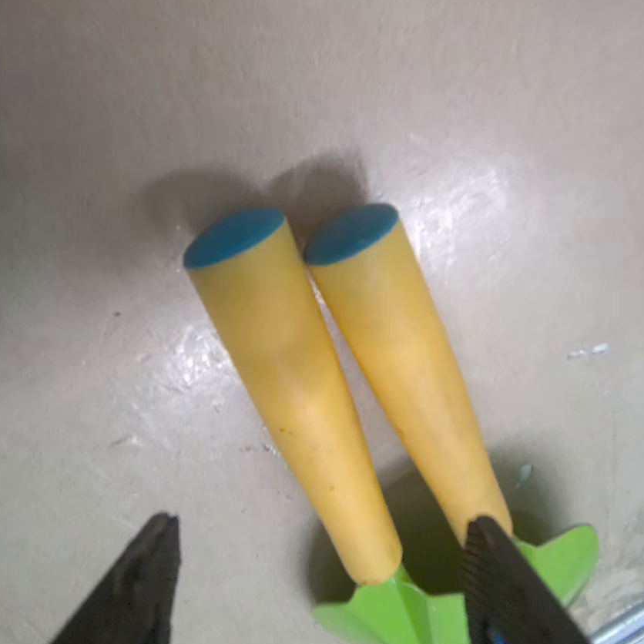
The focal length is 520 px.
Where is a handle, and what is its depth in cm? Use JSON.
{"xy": [241, 263], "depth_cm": 11.2}
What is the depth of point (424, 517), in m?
0.184
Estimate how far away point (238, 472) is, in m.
0.159
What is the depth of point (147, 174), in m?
0.123
